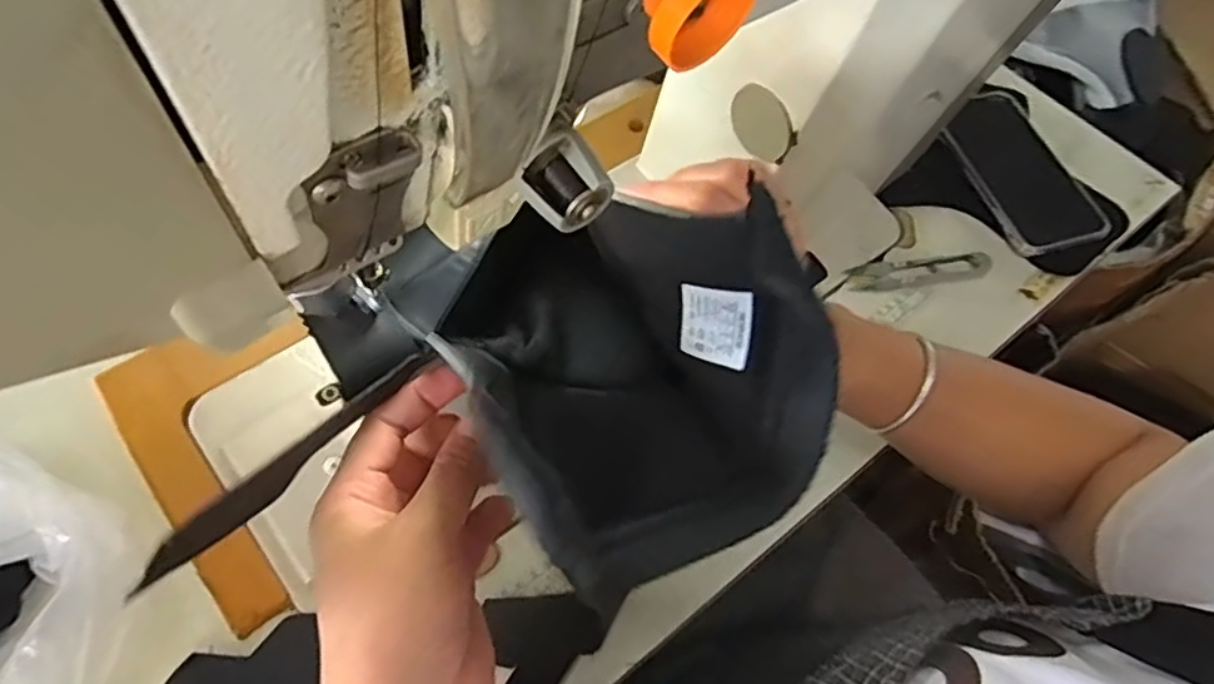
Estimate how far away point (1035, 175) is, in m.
0.603
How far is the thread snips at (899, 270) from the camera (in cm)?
55.9
